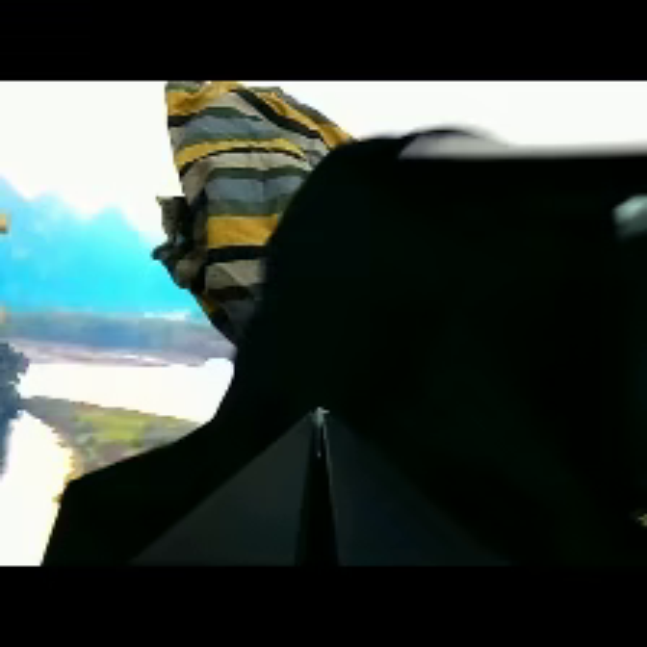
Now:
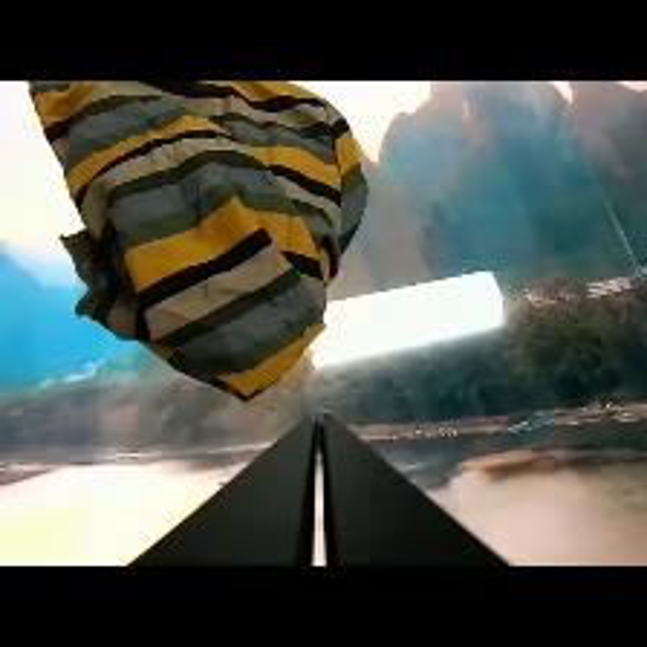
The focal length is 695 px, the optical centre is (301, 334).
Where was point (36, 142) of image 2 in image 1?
[154, 125]
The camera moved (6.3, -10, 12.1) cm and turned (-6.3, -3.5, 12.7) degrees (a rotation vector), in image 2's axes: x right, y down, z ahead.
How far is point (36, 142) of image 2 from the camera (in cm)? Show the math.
Same point in image 1: (154, 125)
Lens distortion: small
Without the rotation = (154, 125) rotated by (6.3, 3.5, -12.7) degrees = (141, 77)
Parallax in x = 141 - 36 = 105 px
Pixels from centre = 141 - 301 = -160 px
Depth = (focal length * move right - pixels from centre * move ahead) / parallax = (695 * 6.3 - (-160) * 12.1) / 105 = (4378.5 - (-1936)) / 105 = 6314.5 / 105 = 60.1 cm
